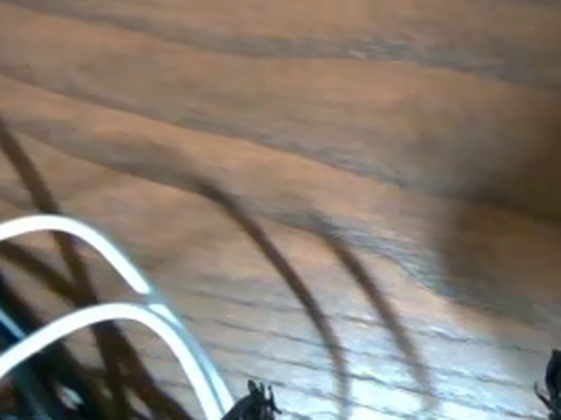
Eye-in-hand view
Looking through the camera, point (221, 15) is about 15.5 centimetres away.
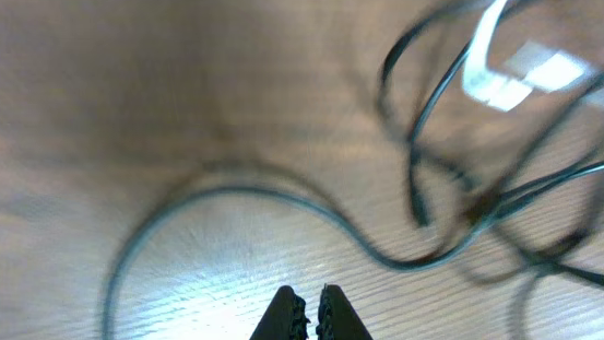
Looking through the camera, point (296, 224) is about 18.7 centimetres away.
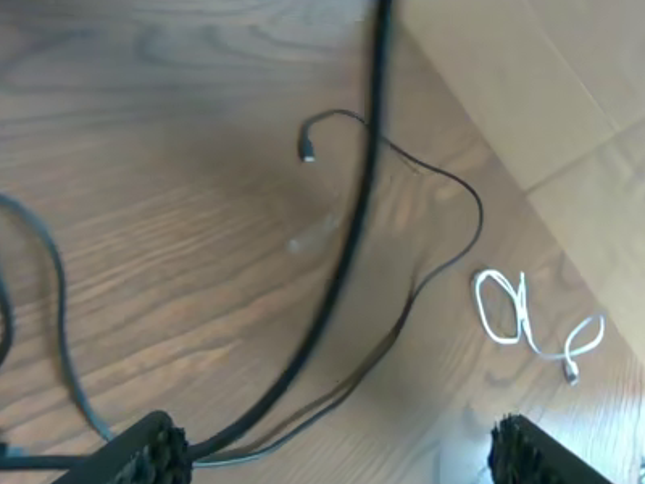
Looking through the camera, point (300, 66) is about 63.8 centimetres away.
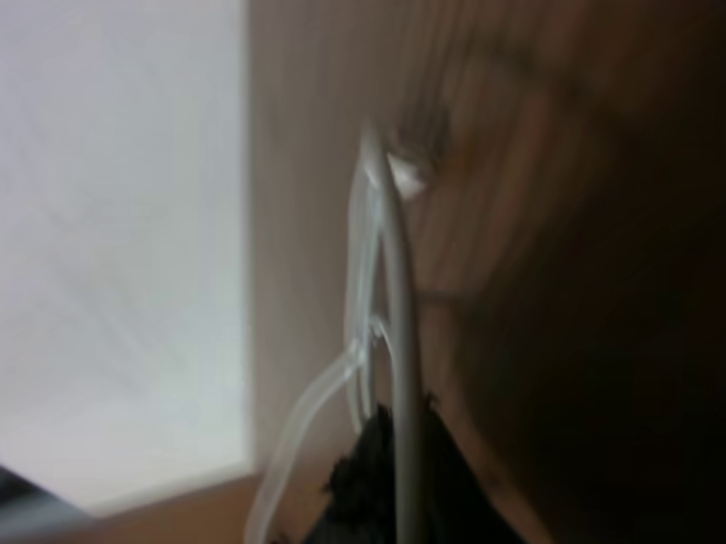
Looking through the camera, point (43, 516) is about 110.4 centimetres away.
